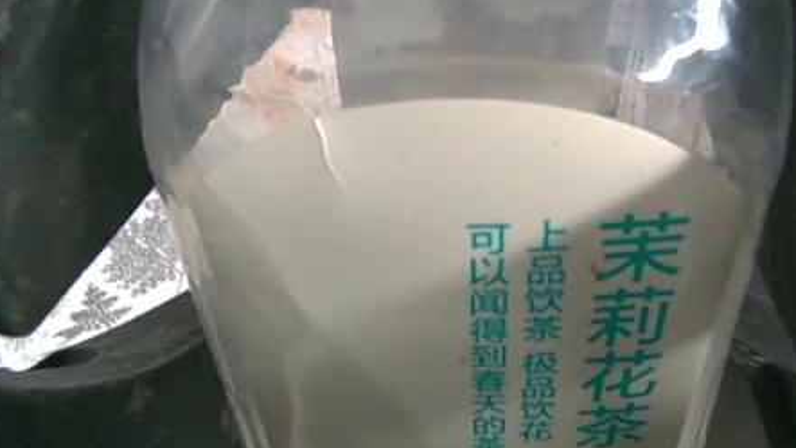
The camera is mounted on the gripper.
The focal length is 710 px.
How far do I shift left or right to line up with the labelled bottle at x=466, y=42? I need it in centimeters. Use signs: + is right. Answer: -0.1
fingertips—the label at x=462, y=297 distance? I need it in centimeters. Answer: 8.1
